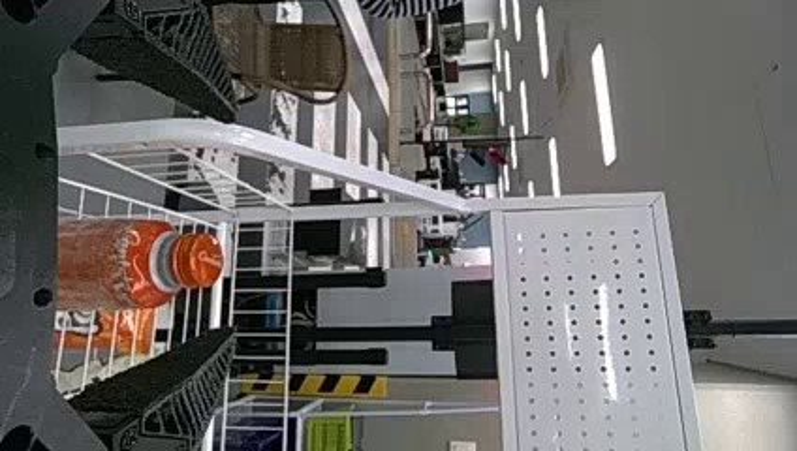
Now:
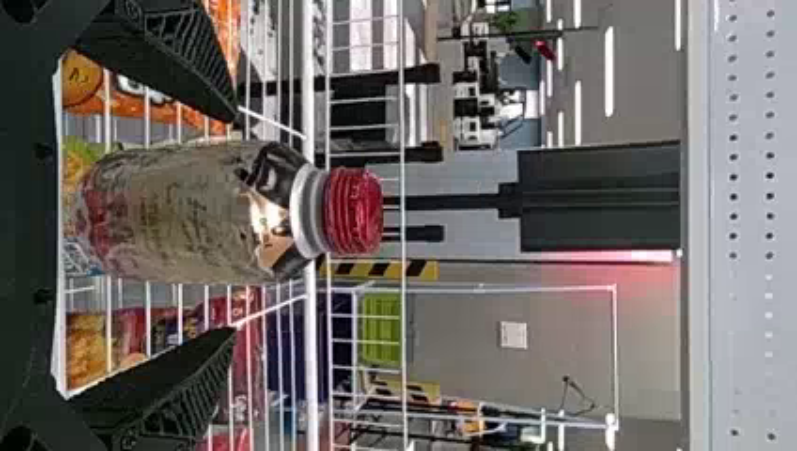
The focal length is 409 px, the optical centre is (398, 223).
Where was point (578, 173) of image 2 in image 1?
hidden
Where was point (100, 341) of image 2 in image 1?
out of view
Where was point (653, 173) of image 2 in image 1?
hidden
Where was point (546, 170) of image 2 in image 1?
[476, 302]
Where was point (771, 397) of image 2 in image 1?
out of view
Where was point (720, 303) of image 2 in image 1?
out of view
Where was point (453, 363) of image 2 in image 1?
out of view
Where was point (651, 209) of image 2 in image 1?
hidden
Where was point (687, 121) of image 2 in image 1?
[498, 370]
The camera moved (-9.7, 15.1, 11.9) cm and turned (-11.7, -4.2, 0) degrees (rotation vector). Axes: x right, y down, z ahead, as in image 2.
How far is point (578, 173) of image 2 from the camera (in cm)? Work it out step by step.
Same point in image 1: hidden, so can't triangulate
Depth by eye ≈ 125.2 cm
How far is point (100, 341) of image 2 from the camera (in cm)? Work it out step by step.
Same point in image 1: out of view, so can't triangulate
Depth by eye ≈ 37.9 cm
